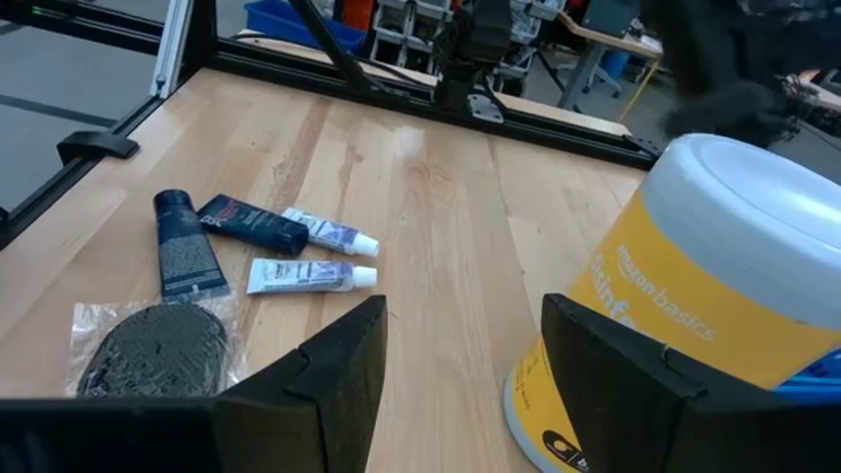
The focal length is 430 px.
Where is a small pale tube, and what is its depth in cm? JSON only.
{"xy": [276, 276], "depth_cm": 33.7}
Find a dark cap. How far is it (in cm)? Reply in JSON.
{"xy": [171, 197], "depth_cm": 35.0}
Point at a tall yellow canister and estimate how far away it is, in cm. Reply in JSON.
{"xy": [711, 271], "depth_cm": 17.1}
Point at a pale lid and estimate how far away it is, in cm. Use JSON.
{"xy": [363, 273], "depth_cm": 35.3}
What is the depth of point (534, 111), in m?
0.746
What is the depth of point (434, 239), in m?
0.438
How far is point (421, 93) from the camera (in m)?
0.665
